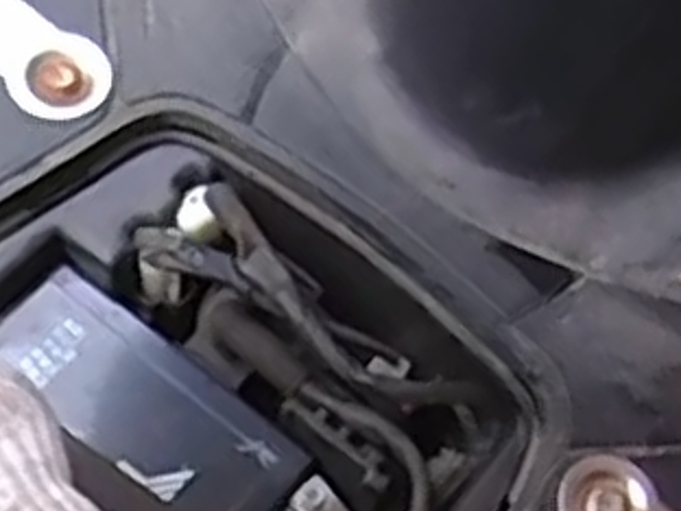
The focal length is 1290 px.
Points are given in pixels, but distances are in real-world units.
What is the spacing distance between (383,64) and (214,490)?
160mm

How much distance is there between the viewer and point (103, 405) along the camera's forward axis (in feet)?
1.465

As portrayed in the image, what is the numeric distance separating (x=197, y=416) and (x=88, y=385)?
3.8 cm

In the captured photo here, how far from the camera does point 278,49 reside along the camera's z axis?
0.474 meters

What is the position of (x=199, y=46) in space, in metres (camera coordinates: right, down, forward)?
(-0.050, -0.075, 0.472)

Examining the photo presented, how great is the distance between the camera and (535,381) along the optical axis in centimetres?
43.6

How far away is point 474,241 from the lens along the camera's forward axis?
1.483 feet

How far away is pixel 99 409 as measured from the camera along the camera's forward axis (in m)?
0.446

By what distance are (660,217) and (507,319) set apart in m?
0.066

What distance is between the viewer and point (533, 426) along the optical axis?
0.435m

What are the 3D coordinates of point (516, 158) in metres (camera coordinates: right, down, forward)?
(0.062, -0.034, 0.449)

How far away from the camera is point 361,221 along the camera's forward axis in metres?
0.457

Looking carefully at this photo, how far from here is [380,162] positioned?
0.460m

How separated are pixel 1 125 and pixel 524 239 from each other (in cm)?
18.4

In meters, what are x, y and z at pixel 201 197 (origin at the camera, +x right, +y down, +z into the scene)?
(-0.049, -0.021, 0.465)

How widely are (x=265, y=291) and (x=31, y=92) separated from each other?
10.7 centimetres

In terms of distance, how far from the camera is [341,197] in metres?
0.457

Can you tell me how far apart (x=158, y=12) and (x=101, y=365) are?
13.0 centimetres
